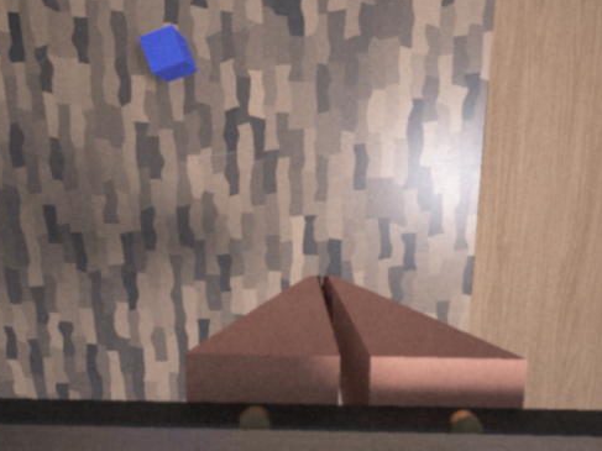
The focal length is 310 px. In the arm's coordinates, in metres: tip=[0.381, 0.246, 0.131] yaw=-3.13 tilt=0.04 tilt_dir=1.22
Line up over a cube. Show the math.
Cube: at (168, 53)
Spot straight below the gripper: (315, 235)
Gap right in the picture ≈ -0.104 m
Gap up in the picture ≈ 0.131 m
Picture right, in the arm's axes = (cos(yaw), sin(yaw)) = (cos(-3.13), sin(-3.13)) = (-1.000, -0.012)
Picture up, in the arm's axes = (-sin(yaw), cos(yaw)) = (0.012, -1.000)
Move = gap right * picture right + gap up * picture up = -0.104 * (-1.000, -0.012) + 0.131 * (0.012, -1.000) = (0.106, -0.130) m
New position = tip + move = (0.381, 0.246) + (0.106, -0.130) = (0.487, 0.116) m
Length of the move = sqrt(0.106^2 + (-0.130)^2) = 0.168 m
Lined up to begin with (within 0.02 m)? 0.168 >= 0.02, so no
